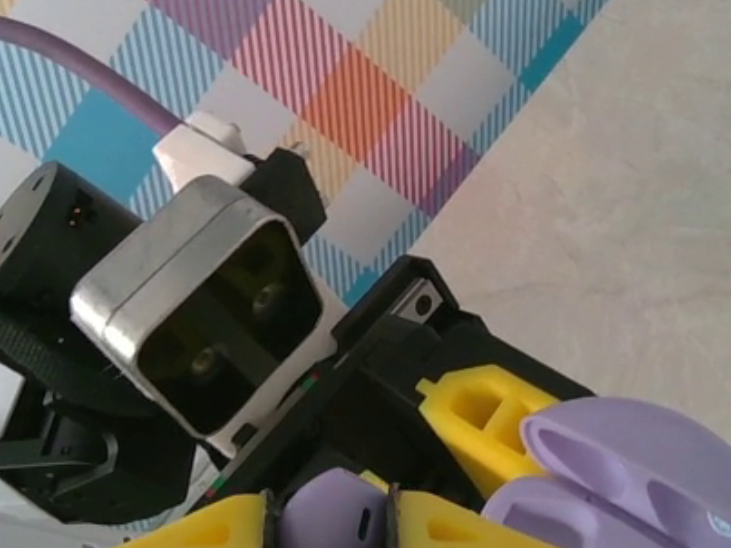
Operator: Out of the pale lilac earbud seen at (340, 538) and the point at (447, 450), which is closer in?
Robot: pale lilac earbud seen at (340, 538)
